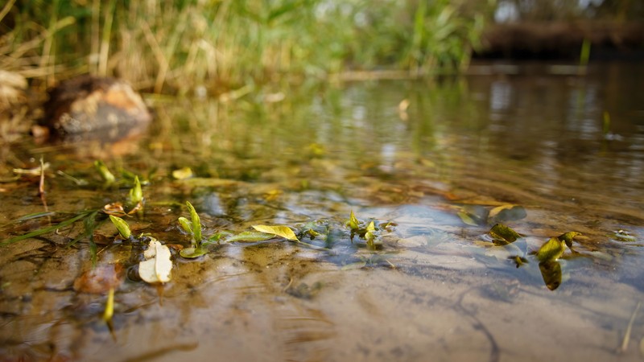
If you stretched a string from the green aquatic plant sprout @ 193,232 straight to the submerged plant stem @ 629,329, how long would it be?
37.8 centimetres.
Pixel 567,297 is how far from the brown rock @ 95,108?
118.5 centimetres.
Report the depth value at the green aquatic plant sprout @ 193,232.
55.8 centimetres.
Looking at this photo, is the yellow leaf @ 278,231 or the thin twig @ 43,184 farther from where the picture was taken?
The thin twig.
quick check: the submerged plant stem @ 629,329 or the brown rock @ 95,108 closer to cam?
The submerged plant stem.
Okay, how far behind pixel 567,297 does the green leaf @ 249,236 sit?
9.9 centimetres.
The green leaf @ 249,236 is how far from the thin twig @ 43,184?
33.2 centimetres.
